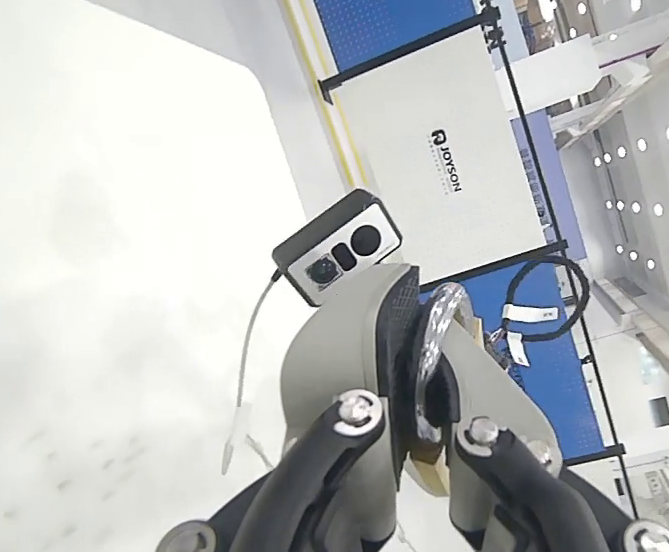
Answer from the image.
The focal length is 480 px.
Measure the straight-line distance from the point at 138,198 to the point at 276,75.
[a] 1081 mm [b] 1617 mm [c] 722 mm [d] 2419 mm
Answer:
d
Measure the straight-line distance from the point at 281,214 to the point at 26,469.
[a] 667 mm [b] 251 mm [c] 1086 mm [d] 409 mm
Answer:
d
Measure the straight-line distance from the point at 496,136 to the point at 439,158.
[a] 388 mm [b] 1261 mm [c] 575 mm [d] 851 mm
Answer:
a
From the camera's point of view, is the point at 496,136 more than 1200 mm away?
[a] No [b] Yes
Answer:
b
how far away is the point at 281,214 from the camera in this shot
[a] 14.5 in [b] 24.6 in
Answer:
b
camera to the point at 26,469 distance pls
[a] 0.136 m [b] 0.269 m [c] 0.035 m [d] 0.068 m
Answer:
b
